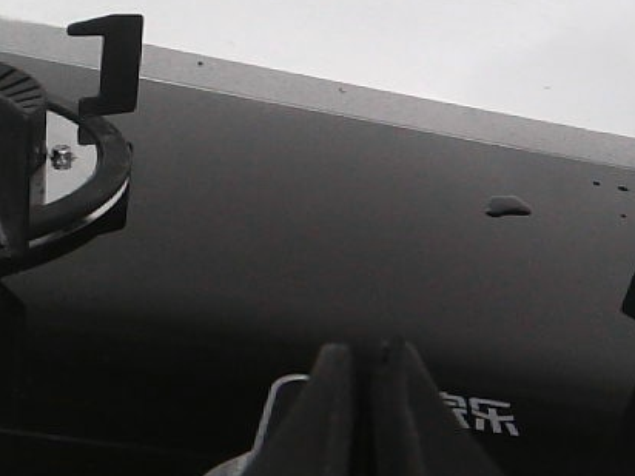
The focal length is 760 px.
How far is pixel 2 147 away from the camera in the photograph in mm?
246

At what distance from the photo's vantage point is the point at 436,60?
1.799 feet

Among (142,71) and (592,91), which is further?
(592,91)

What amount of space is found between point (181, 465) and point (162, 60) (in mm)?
369

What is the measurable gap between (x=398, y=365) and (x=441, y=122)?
1.407 ft

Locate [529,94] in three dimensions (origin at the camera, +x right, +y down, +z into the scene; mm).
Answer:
(160, -108, 559)

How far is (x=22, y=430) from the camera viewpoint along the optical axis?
0.693 feet

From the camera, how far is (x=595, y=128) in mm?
569

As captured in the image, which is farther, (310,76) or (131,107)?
(310,76)

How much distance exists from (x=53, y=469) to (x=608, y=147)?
1.477 feet

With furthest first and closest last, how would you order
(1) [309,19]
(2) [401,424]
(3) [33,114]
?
(1) [309,19] > (3) [33,114] > (2) [401,424]

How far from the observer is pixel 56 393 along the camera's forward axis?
0.225 meters

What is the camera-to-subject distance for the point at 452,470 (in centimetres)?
8.1

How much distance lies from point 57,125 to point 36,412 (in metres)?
0.183

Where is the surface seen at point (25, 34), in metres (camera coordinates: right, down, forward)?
(-0.194, -0.136, 0.517)

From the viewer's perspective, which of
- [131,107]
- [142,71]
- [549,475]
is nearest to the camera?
[549,475]

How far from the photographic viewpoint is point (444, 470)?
3.17 inches

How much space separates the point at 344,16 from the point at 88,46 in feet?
0.576

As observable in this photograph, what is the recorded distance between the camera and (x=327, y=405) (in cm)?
9.3

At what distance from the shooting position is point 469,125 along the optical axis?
521 millimetres

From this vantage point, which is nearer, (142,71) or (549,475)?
(549,475)

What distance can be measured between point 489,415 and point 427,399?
6.27 inches

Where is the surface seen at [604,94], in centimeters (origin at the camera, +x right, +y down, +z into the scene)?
(21.7, -10.8, 55.7)
